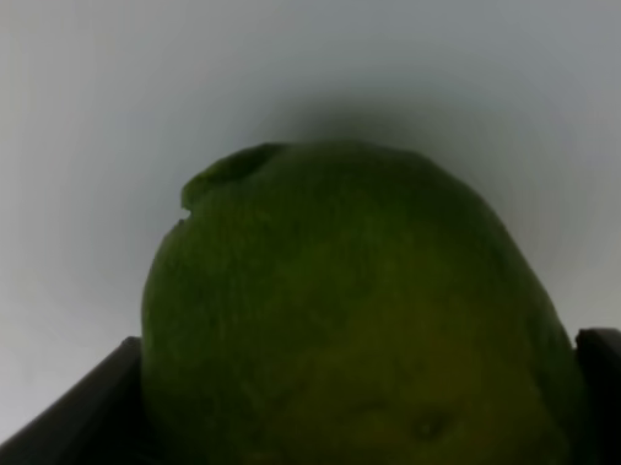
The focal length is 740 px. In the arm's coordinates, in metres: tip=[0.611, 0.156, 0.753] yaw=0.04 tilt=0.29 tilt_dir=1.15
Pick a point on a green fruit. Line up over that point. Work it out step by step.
Green fruit: at (357, 306)
Going straight down, the gripper lands at: (378, 355)
Offset right in the image ≈ -0.008 m
Offset up in the image ≈ 0.020 m
Image right, in the arm's axes = (cos(yaw), sin(yaw)) = (cos(0.04), sin(0.04)) = (0.999, 0.040)
Image up, in the arm's axes = (-sin(yaw), cos(yaw)) = (-0.040, 0.999)
Move = offset right · image right + offset up · image up = -0.008 · (0.999, 0.040) + 0.020 · (-0.040, 0.999) = (-0.009, 0.020) m
Goal = tip + move = (0.611, 0.156) + (-0.009, 0.020) = (0.602, 0.176) m
Distance to move = √((-0.009)² + 0.020²) = 0.022 m
Lined up already (within 0.02 m)? 0.022 ≥ 0.02, so no
